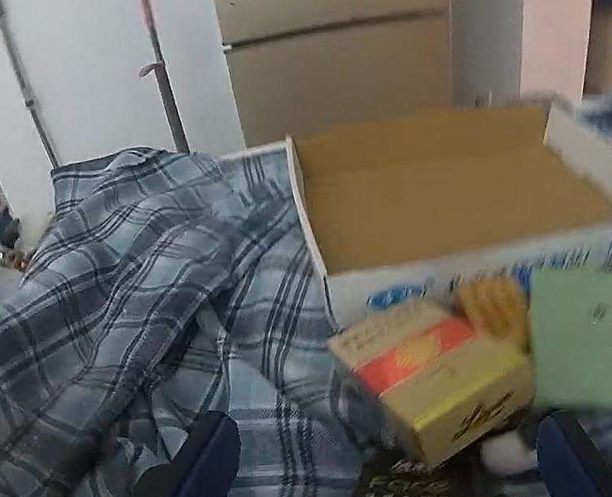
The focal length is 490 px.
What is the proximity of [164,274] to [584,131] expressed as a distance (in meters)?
0.338

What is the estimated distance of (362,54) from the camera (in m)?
1.062

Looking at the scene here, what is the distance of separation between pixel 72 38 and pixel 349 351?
1.555 meters

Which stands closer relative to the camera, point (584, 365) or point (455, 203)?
point (584, 365)

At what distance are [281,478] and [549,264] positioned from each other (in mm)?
186

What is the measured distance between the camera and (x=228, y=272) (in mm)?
314

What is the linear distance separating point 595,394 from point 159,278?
0.835 feet

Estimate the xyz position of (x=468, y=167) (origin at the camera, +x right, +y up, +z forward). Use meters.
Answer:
(0.133, 0.069, 0.391)

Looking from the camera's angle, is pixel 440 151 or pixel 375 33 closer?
pixel 440 151

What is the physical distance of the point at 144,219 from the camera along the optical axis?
0.362 m

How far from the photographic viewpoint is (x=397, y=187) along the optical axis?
14.92 inches

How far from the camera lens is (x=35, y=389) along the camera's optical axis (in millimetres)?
235

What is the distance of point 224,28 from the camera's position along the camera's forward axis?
98.9cm

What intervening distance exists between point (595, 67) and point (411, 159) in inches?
51.99

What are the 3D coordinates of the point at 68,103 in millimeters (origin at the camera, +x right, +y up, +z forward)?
(-809, 490, 1472)

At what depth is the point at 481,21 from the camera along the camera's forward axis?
4.455ft

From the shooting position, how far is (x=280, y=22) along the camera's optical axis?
99.8 centimetres

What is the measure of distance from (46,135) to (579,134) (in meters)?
1.646

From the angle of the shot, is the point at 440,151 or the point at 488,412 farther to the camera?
the point at 440,151

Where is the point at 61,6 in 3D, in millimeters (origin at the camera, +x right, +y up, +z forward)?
(-799, 764, 1286)

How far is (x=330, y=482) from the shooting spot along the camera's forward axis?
194 mm

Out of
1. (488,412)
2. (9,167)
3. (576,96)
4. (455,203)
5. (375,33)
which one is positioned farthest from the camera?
(9,167)

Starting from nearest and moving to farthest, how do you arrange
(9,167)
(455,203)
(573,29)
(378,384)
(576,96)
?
(378,384)
(455,203)
(573,29)
(576,96)
(9,167)
